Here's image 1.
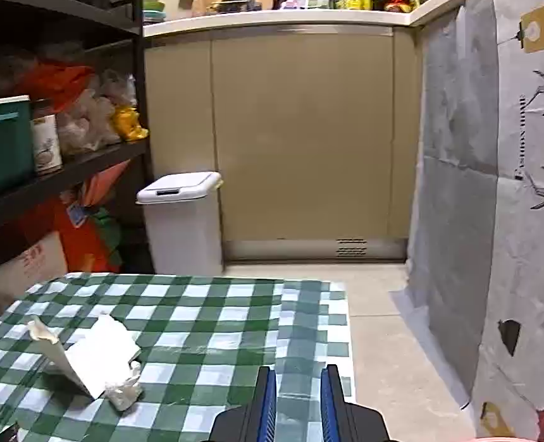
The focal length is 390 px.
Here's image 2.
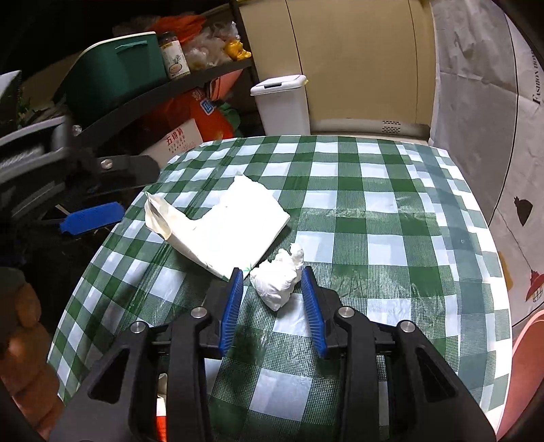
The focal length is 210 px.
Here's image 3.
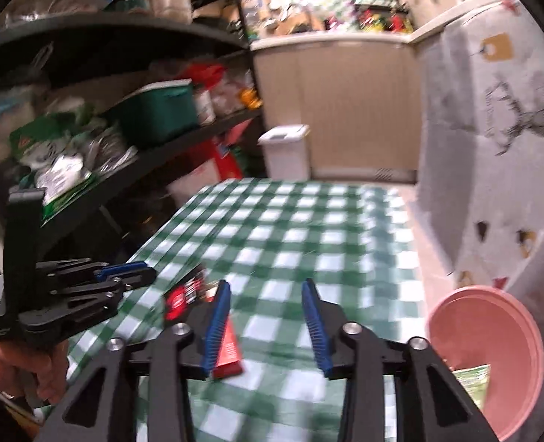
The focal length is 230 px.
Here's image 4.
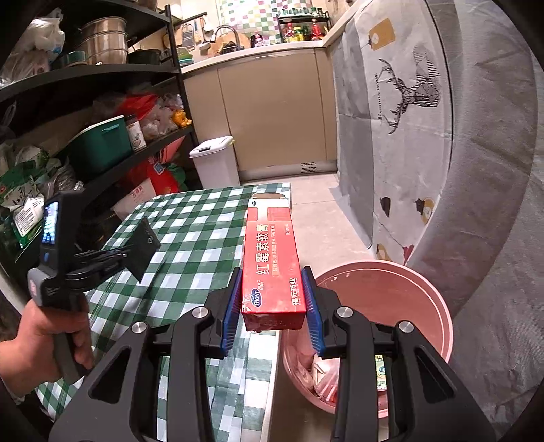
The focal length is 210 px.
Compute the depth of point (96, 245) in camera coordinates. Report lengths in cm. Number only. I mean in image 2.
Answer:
35.6
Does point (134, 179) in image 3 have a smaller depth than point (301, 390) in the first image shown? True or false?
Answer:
False
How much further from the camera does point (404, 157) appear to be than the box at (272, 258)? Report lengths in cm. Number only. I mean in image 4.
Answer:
25.8
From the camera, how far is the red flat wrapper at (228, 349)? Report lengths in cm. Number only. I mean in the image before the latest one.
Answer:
18.8
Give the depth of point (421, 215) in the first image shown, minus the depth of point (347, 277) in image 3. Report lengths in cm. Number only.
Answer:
74.8
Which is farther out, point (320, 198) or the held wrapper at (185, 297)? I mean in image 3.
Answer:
point (320, 198)
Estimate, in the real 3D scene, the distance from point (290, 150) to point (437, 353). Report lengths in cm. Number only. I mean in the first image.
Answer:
73.3
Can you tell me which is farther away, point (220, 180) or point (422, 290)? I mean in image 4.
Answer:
point (220, 180)
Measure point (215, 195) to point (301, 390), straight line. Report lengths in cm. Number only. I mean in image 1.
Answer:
89.2
